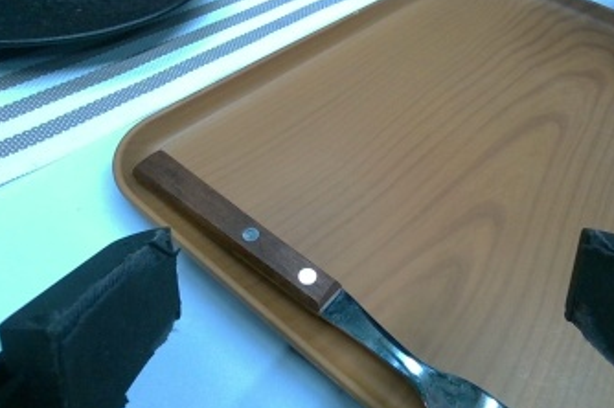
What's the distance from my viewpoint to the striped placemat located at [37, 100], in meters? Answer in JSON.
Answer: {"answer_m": 0.196}
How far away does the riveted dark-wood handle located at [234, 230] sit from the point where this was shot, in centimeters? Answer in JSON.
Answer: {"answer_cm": 15.4}
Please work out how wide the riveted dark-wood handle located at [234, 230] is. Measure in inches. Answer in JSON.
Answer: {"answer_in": 0.6}
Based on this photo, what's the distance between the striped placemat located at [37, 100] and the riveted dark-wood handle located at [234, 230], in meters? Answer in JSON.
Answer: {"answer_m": 0.133}
